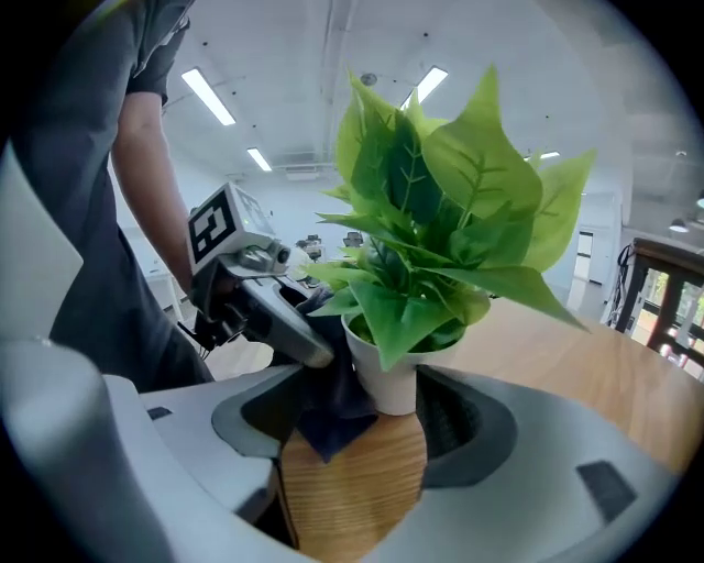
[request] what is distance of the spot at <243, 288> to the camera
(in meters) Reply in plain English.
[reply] Depth: 0.12 m.
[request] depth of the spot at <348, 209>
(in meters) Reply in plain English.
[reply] Close to 5.22 m.
